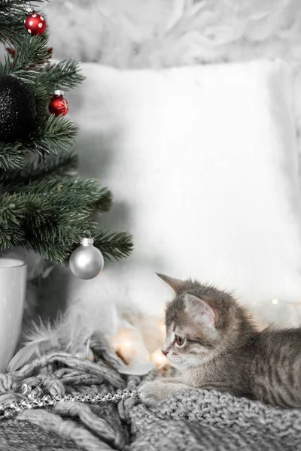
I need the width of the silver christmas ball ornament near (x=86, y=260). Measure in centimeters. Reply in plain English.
The silver christmas ball ornament near (x=86, y=260) measures 4.0 centimetres across.
